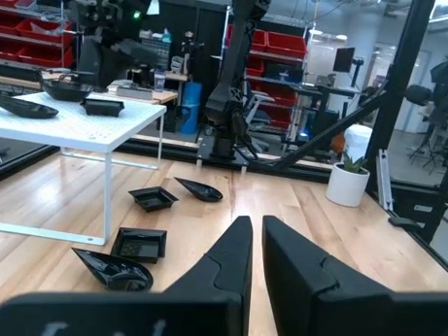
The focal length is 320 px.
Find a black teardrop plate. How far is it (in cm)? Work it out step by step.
Pixel: (206, 193)
Edges: (179, 183), (221, 199)
Apparent span = √((221 - 179)² + (199 - 183)²) = 45 px
Actual span ≈ 8.6 cm
Distance = focal length · actual span / apparent span = 320 · 8.6 / 45 = 61.2 cm
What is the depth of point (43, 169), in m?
0.584
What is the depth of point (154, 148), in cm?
76.1
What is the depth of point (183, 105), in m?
3.232
